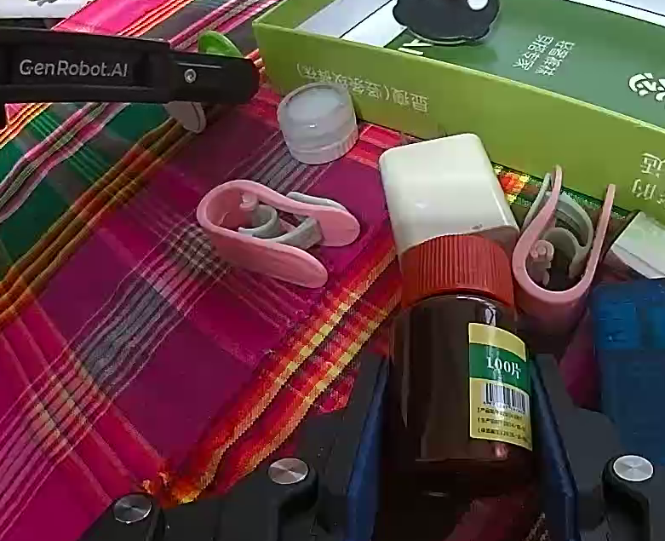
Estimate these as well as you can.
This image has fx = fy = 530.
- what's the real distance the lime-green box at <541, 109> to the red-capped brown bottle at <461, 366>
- approximately 8.2 cm
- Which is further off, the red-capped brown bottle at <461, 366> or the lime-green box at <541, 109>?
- the lime-green box
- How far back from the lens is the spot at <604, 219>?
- approximately 12.4 cm
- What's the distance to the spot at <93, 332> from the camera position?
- approximately 16.4 cm
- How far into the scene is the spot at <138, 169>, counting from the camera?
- approximately 21.0 cm
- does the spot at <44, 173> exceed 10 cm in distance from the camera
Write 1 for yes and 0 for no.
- 1
